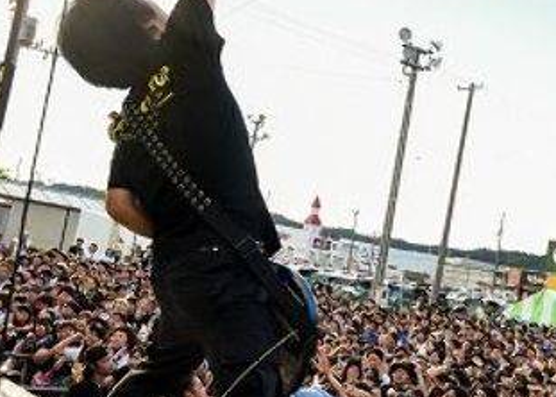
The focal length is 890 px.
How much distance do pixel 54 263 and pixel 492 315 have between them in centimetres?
2372

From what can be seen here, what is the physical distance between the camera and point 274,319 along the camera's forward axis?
8.43 feet

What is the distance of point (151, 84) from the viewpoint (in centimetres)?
263

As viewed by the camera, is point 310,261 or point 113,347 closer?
point 113,347

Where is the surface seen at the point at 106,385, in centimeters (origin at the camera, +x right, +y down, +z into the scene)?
(-155, 171, 838)

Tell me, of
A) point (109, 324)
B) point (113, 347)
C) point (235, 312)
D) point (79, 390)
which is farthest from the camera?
point (109, 324)

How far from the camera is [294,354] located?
8.44 ft

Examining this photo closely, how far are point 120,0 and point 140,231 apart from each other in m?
0.69

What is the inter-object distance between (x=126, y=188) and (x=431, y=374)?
10075 mm

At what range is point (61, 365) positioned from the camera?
1042cm

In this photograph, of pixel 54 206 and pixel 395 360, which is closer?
pixel 395 360

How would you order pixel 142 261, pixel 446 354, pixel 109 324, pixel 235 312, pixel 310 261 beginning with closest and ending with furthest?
pixel 235 312 → pixel 109 324 → pixel 446 354 → pixel 142 261 → pixel 310 261

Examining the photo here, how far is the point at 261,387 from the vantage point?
244cm

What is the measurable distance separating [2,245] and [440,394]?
2174 cm

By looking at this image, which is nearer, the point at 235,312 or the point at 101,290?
the point at 235,312

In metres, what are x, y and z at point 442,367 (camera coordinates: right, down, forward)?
(2.43, 2.49, 12.89)

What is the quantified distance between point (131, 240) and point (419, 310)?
20574 millimetres

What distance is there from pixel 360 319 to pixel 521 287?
38.5 metres

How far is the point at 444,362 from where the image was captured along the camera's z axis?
1536 centimetres

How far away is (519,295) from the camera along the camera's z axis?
57.1 m

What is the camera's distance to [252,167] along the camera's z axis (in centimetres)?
264

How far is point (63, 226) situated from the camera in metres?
34.0

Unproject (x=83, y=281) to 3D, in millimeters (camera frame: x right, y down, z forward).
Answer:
(-4094, 1774, 19579)
